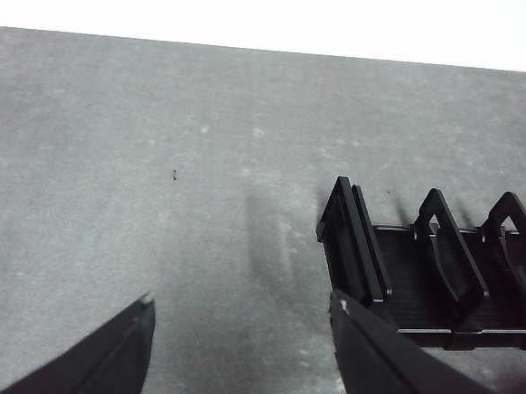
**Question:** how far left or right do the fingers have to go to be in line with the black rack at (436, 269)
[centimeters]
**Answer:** Right 16.9 centimeters

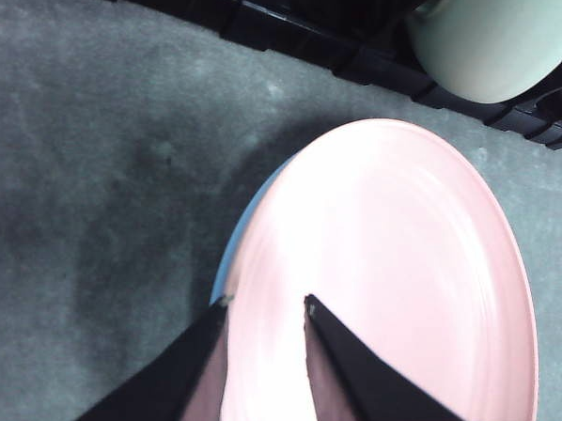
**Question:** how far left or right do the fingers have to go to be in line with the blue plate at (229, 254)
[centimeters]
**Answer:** Left 1.4 centimeters

